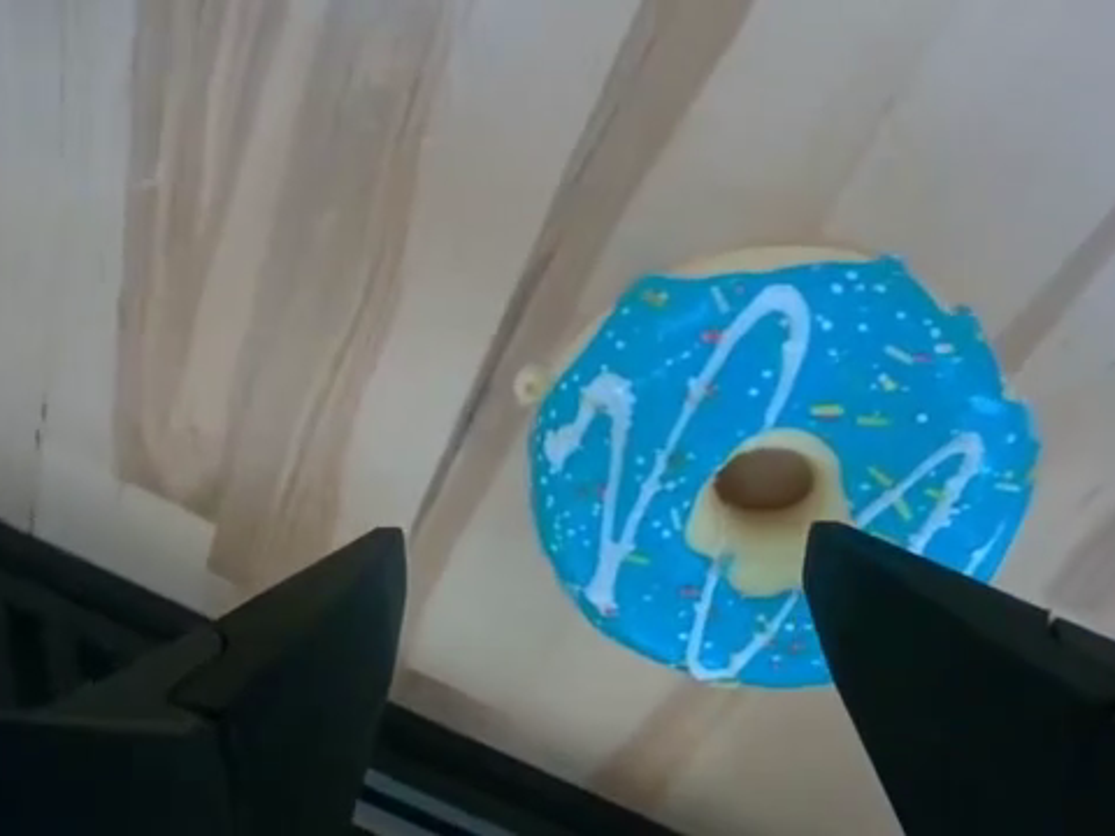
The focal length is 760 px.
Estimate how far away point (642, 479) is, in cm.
12.2
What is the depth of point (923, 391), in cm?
10.8
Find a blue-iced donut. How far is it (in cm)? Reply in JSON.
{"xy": [855, 370], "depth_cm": 10.8}
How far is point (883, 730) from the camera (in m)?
0.087
